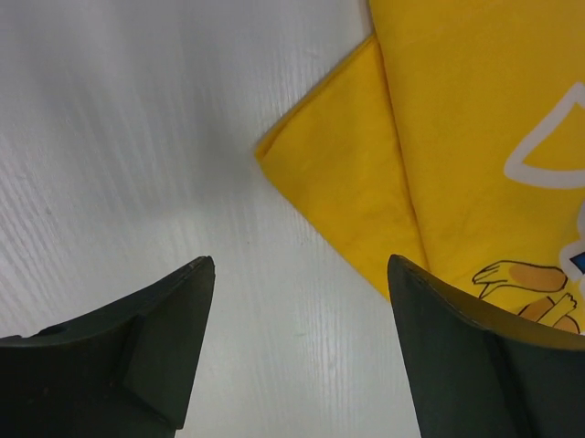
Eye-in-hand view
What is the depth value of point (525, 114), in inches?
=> It's 8 in away.
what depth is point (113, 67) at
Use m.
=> 0.14 m.
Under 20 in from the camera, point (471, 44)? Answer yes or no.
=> yes
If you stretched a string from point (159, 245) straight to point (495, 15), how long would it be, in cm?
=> About 20 cm, straight-line.
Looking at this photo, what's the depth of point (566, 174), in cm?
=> Approximately 22 cm.
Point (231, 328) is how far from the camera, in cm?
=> It's about 21 cm away.
